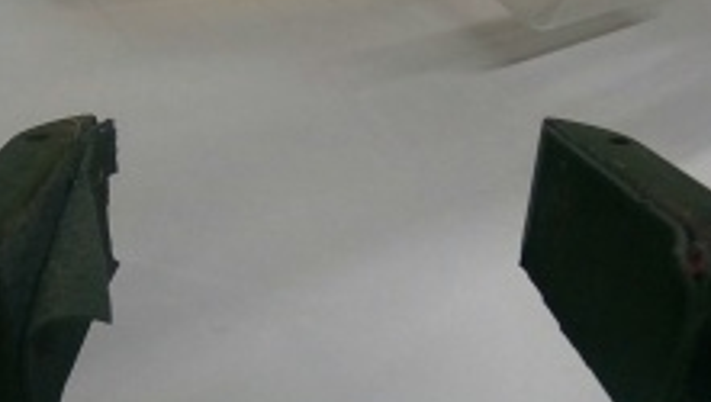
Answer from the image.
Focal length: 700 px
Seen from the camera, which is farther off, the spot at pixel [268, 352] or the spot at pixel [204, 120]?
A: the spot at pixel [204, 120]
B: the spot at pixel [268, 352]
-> A
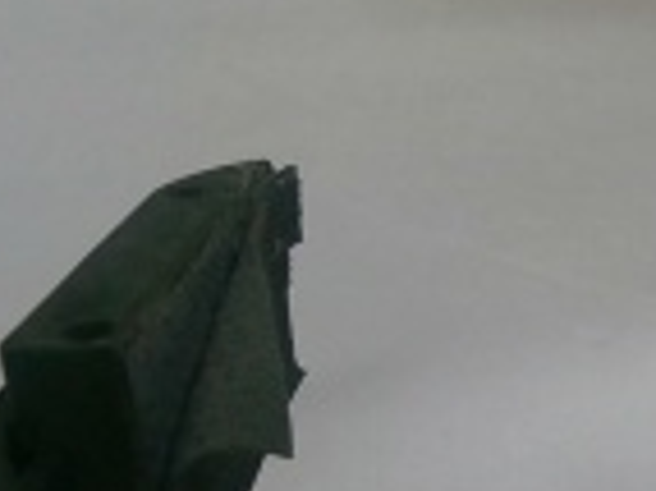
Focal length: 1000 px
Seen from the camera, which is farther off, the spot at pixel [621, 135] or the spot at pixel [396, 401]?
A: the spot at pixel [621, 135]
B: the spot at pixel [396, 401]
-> A
